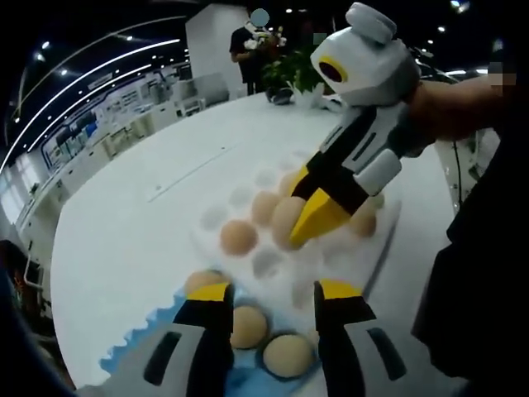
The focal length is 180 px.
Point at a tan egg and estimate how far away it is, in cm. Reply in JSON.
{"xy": [240, 237], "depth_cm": 18.3}
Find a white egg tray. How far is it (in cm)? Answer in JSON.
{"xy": [279, 277], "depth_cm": 16.1}
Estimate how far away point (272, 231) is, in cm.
15.1
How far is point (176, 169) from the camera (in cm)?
40.3
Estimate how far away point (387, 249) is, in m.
0.194
